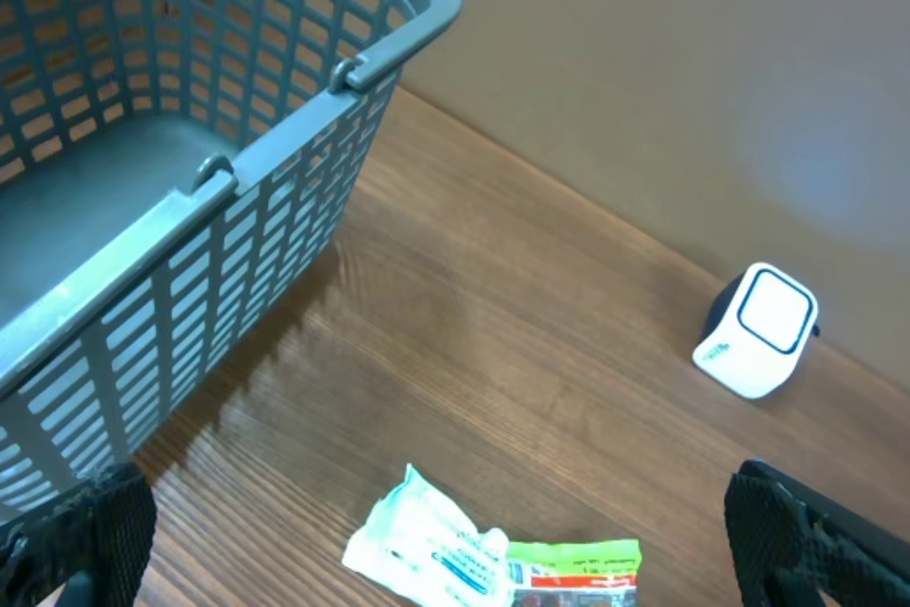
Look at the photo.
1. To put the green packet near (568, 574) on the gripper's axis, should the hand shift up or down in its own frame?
down
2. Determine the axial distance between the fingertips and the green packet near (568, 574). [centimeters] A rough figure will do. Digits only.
22
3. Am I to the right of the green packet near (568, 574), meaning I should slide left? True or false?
False
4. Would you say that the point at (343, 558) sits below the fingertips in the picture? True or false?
True
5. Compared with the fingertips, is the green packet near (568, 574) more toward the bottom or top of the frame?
Bottom
